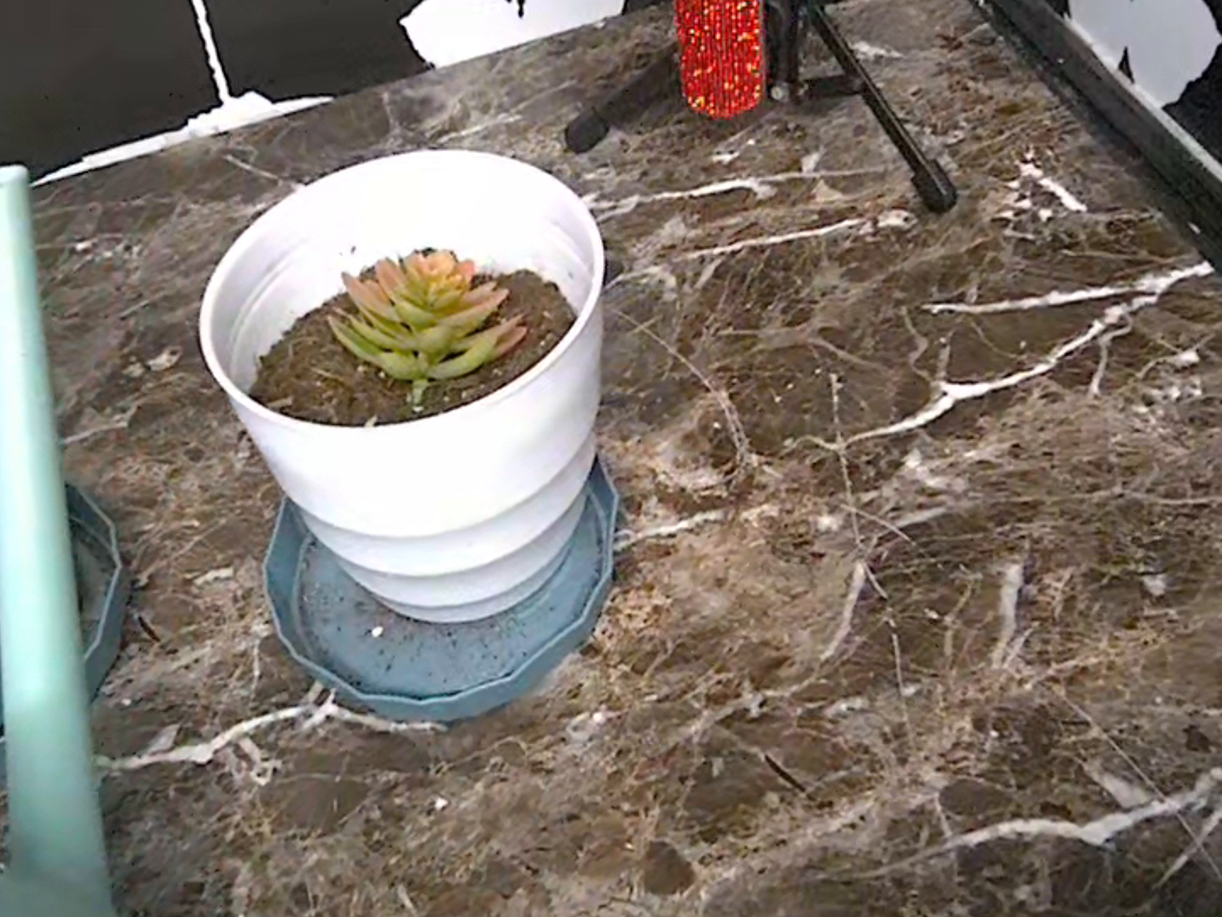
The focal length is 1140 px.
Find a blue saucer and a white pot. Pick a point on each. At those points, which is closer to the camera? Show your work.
Blue saucer: pixel (411, 666), depth ≈ 41.7 cm
White pot: pixel (434, 505), depth ≈ 34.9 cm
Compare the depths: 34.9 < 41.7
Closer: white pot
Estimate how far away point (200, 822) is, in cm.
39.6
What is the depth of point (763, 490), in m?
0.445
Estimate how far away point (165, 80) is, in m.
0.664
